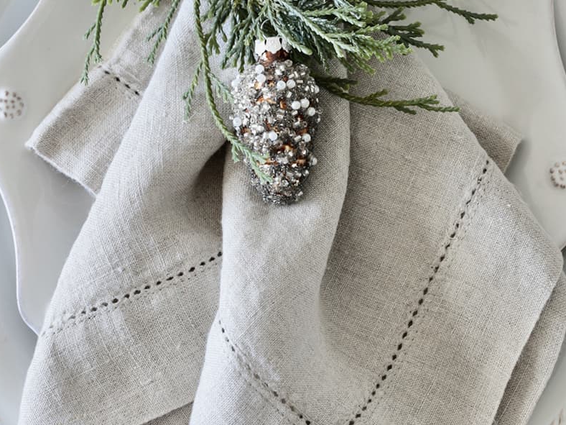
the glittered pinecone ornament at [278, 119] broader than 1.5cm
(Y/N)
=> Y
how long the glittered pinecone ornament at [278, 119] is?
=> about 5.5cm
